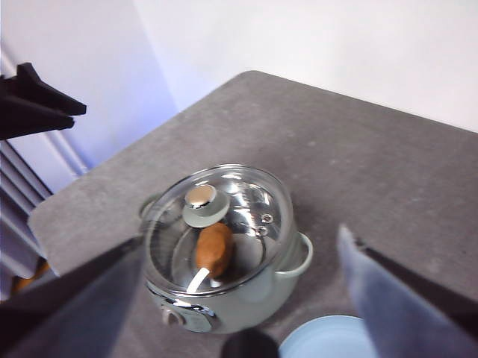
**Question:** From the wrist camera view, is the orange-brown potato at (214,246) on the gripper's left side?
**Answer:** Yes

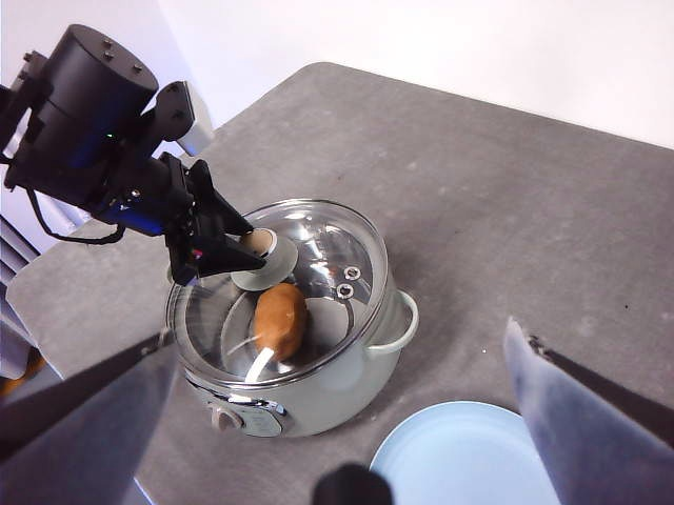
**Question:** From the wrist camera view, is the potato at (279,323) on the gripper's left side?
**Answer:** Yes

